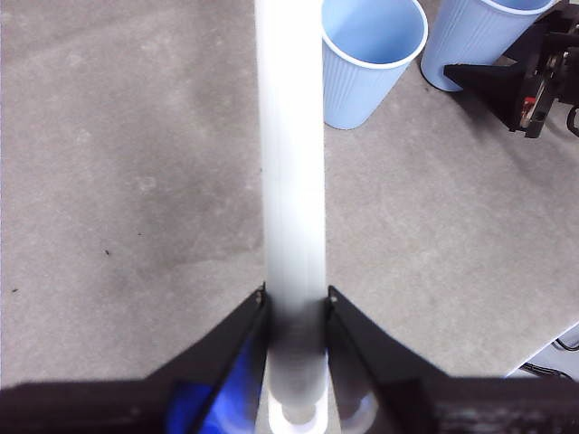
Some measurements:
Pixel (345, 348) has a depth from the camera of 0.099 m.
The segment joining the cup brush at pixel (291, 181) and pixel (345, 348) has a length of 0.046 m.
Checking pixel (183, 160) against the cup brush at pixel (291, 181), the one with less depth is the cup brush at pixel (291, 181).
The distance from the camera to pixel (556, 158) comes out to 0.411 m.
The range from the camera to pixel (61, 230) is 0.342 m.
